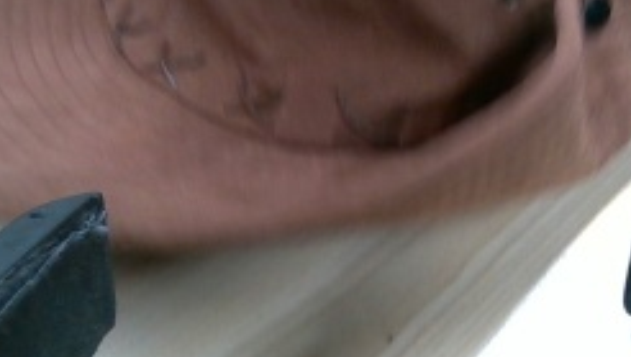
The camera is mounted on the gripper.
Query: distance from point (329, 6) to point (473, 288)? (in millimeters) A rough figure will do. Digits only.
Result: 106
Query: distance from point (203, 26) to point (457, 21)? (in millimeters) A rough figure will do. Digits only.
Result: 87
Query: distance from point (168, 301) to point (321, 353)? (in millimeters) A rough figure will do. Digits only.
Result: 53
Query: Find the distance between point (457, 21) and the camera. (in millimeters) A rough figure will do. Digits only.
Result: 155
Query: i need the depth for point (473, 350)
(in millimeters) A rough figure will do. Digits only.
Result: 180
